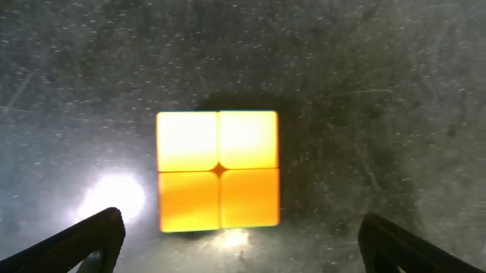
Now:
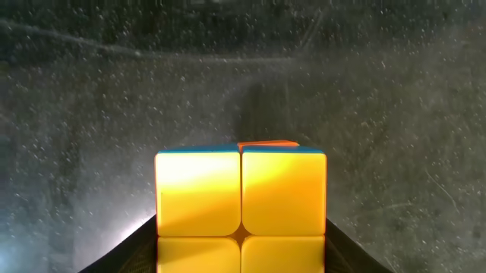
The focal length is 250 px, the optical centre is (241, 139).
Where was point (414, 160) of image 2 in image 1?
[402, 45]
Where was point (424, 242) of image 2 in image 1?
[397, 134]
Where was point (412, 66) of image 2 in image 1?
out of view
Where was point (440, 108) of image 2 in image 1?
out of view
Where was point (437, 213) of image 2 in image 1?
[417, 105]
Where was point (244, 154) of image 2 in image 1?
moved
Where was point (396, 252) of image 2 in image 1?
[367, 141]
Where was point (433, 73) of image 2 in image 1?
out of view
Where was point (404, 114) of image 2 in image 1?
out of view
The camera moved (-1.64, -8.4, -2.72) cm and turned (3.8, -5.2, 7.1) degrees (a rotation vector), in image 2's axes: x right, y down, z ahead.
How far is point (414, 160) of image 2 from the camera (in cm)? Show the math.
Match in image 1: (402, 45)
Lens distortion: small
With the camera's turn undone = (402, 45) rotated by (-3.8, 5.2, -7.1) degrees = (419, 37)
Shift in y = 37 - 160 = -123 px
Pixels from centre = 37 - 139 = -102 px
Depth = (focal length * move down - pixels from centre * move ahead) / shift = (250 * (-8.4) - (-102) * (-2.72)) / (-123) = (-2100 - 277.44) / (-123) = -2377.44 / (-123) = 19.3 cm
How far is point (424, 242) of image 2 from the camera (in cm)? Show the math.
Match in image 1: (397, 134)
Lens distortion: small
With the camera's turn undone = (397, 134) rotated by (-3.8, 5.2, -7.1) degrees = (429, 129)
Shift in y = 129 - 242 = -113 px
Pixels from centre = 129 - 139 = -10 px
Depth = (focal length * move down - pixels from centre * move ahead) / shift = (250 * (-8.4) - (-10) * (-2.72)) / (-113) = (-2100 - 27.2) / (-113) = -2127.2 / (-113) = 18.8 cm
